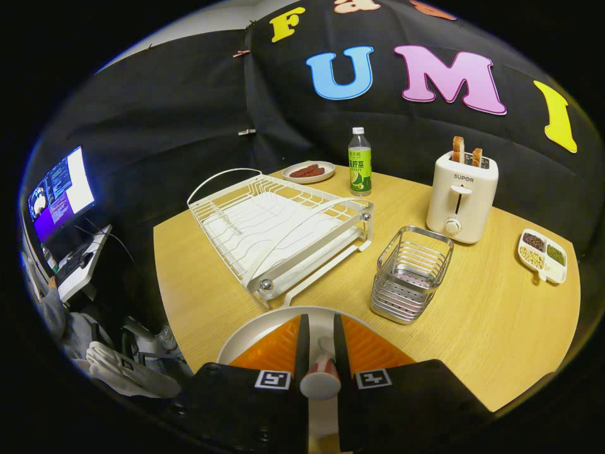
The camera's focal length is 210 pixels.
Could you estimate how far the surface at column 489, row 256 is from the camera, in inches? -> 10.1
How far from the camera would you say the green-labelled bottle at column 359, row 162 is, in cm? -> 46.2
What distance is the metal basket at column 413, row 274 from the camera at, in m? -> 0.252
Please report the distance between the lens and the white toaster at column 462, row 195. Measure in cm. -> 25.6
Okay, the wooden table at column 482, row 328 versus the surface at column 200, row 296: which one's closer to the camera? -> wooden table at column 482, row 328
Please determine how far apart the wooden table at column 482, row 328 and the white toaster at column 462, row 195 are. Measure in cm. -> 23.6
